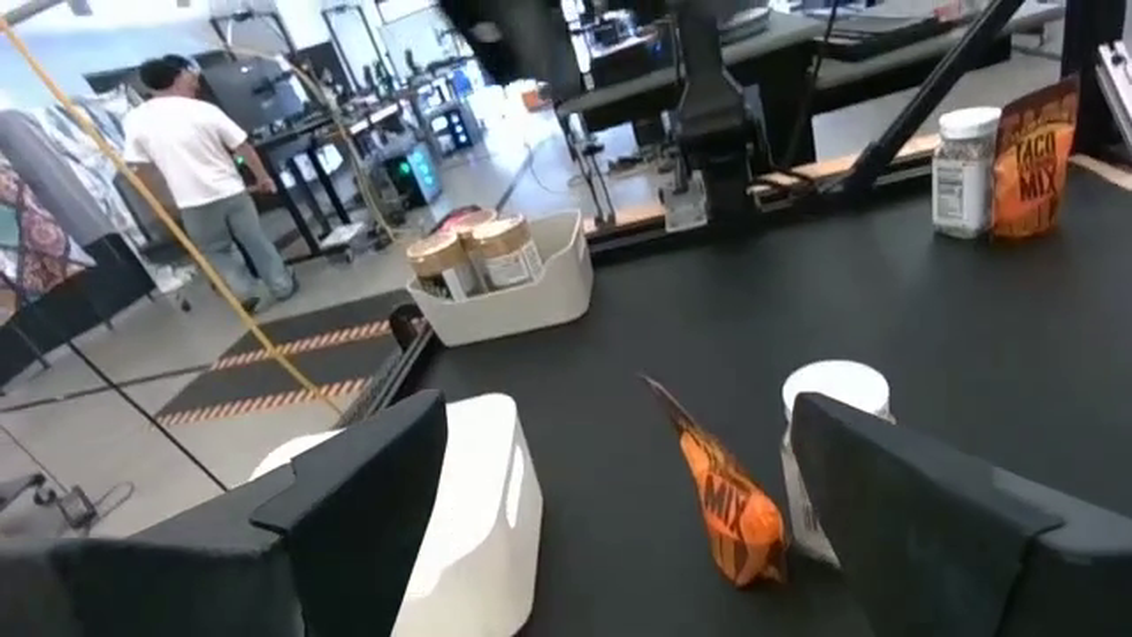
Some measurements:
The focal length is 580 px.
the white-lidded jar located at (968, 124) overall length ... 110 millimetres
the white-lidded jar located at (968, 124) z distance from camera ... 479 millimetres
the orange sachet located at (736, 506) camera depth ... 288 millimetres
